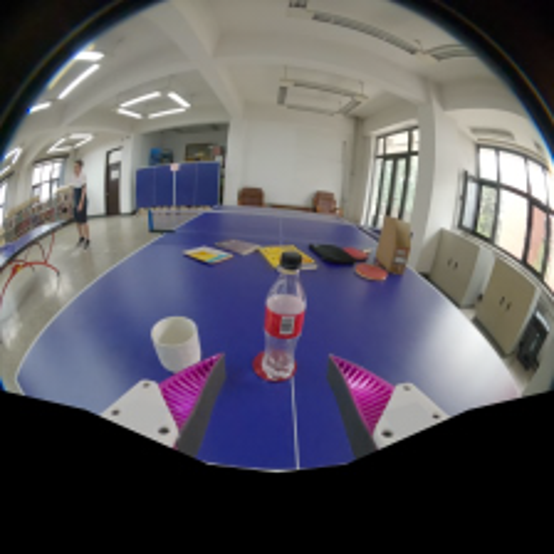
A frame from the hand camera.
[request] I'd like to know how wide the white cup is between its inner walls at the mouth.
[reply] Roughly 8cm.
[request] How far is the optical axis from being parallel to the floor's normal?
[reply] Roughly 65°.
